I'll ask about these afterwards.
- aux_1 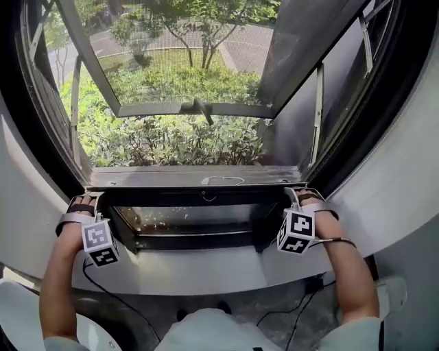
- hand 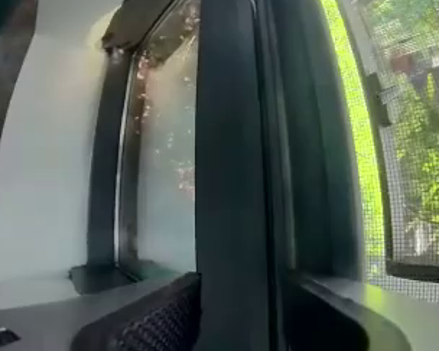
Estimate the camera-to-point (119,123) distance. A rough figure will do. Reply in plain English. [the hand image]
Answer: Estimated at 69 centimeters.
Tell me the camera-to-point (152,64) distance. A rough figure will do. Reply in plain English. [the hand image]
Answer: The depth is 67 centimeters.
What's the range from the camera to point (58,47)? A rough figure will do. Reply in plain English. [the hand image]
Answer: Around 61 centimeters.
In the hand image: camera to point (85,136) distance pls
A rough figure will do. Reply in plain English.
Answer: Estimated at 65 centimeters.
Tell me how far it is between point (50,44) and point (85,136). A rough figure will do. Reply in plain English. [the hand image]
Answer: The distance is about 37 centimeters.
